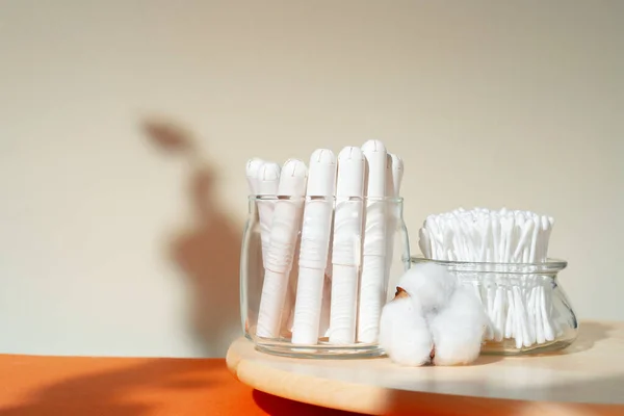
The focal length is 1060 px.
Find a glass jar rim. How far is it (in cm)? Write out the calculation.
Pixel: (499, 267)
Opposite edges: (410, 261), (564, 267)
Apparent size = sqrt((564 - 410)**2 + (267 - 261)**2) = 154 px
Physical size ~ 8.2 cm
Distance = focal length * physical size / apparent size = 1060 * 8.2 / 154 = 56.4 cm
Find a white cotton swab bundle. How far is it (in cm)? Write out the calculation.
Pixel: (499, 245)
Opposite edges: (458, 209), (552, 340)
Apparent size = sqrt((552 - 458)**2 + (340 - 209)**2) = 161 px
Physical size ~ 8.7 cm
Distance = focal length * physical size / apparent size = 1060 * 8.7 / 161 = 57.3 cm
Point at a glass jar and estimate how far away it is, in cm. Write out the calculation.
Pixel: (311, 279)
Opposite edges: (253, 341), (394, 198)
Apparent size = sqrt((394 - 253)**2 + (341 - 198)**2) = 201 px
Physical size ~ 10.6 cm
Distance = focal length * physical size / apparent size = 1060 * 10.6 / 201 = 55.9 cm
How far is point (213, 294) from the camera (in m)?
0.721
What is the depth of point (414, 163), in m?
0.741
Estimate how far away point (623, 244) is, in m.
0.758
